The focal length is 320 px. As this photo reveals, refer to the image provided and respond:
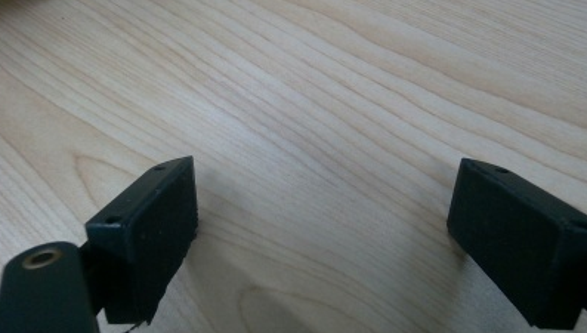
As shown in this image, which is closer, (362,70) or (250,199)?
(250,199)

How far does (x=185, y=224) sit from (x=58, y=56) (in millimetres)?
111

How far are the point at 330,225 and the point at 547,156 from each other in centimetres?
8.5

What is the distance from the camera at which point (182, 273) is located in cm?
10.0

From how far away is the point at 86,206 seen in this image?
109mm

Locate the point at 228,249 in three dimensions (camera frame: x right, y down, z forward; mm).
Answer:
(-21, 26, 103)

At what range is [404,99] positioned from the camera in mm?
127

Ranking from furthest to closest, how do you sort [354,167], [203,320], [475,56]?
[475,56] → [354,167] → [203,320]

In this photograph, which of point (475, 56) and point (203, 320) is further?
point (475, 56)

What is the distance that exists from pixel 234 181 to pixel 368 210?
0.154 feet

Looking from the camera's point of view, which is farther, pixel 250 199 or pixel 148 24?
pixel 148 24

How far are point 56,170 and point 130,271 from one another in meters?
0.078

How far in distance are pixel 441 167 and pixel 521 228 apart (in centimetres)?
4.9

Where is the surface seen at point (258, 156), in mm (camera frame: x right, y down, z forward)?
(-13, -4, 117)

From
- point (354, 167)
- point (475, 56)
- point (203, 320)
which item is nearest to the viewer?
point (203, 320)

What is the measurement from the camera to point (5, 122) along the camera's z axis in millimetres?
123

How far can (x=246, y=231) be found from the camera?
0.105m

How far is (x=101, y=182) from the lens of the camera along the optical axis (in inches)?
4.43

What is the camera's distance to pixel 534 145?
119 mm

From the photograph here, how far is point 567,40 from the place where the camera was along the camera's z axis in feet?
0.464

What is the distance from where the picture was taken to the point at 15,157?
0.117 metres

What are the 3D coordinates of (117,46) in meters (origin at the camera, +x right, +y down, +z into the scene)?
(-0.078, -0.053, 0.140)

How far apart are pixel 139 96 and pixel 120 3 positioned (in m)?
0.059
